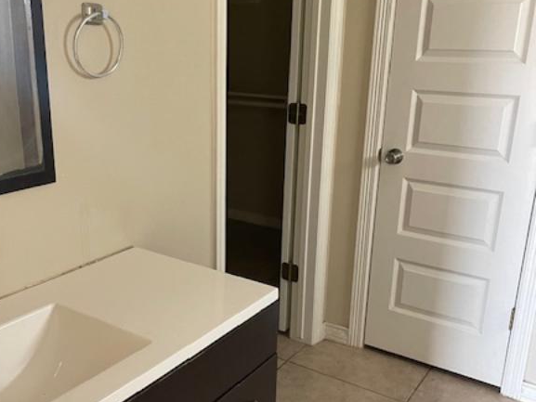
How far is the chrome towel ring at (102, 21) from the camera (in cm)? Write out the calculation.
Opposite edges: (97, 3), (97, 79)
Actual span ≈ 18.6 cm
Span in the image = 79 - 3 = 76 px
Focal length ≈ 590 px
Distance = focal length × actual span / span in the image = 590 × 18.6 / 76 = 144.4 cm
